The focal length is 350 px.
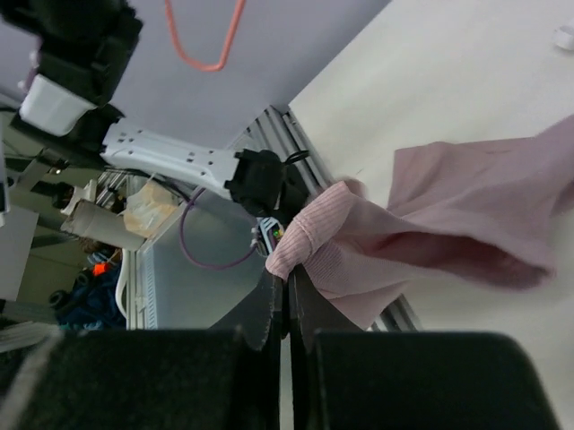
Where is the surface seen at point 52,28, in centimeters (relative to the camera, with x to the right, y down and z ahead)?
(-17.0, -13.6, 24.8)

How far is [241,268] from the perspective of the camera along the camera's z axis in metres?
0.654

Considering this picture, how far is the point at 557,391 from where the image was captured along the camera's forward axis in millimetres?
313

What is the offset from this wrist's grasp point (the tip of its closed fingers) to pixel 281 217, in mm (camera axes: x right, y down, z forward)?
(-14, -22, 423)

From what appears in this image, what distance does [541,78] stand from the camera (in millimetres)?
425

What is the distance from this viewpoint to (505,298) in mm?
364

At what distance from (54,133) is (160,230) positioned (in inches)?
19.81

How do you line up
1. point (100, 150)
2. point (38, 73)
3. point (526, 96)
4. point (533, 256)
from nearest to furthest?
point (38, 73) < point (533, 256) < point (526, 96) < point (100, 150)

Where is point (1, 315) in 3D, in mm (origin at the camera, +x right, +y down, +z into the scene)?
(-1211, 406, 1453)

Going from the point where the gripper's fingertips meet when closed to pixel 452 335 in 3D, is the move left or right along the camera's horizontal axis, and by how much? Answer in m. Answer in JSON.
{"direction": "right", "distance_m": 0.018}

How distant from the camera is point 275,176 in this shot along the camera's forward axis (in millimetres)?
508

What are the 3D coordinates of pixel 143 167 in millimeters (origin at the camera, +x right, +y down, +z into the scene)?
(-210, -74, 500)

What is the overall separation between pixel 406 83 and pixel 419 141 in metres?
0.120

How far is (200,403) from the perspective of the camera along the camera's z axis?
30 mm

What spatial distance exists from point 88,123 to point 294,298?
48.9 cm

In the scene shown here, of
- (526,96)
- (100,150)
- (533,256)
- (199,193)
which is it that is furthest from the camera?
(199,193)

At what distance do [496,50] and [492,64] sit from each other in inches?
0.85

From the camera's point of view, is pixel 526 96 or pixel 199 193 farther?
pixel 199 193

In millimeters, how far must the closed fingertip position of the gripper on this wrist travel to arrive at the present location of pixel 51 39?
267

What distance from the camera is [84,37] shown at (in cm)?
26.2

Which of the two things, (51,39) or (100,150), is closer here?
(51,39)

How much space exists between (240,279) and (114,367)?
2.051 ft

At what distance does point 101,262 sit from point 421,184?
1.298 metres

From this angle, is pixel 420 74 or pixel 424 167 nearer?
pixel 424 167

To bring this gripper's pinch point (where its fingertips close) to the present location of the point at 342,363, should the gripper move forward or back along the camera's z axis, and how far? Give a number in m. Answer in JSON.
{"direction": "back", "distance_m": 0.117}

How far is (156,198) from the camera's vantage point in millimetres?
886

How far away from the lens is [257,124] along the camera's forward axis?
806 millimetres
